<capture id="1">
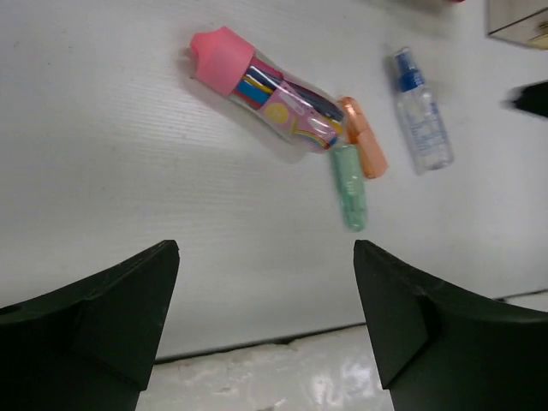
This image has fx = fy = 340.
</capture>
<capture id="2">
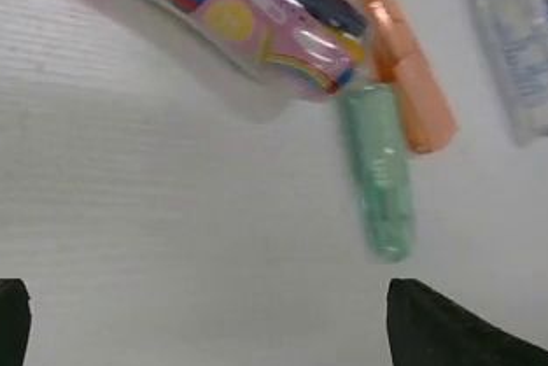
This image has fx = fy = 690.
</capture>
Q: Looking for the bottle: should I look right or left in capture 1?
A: right
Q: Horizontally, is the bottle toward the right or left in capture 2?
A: right
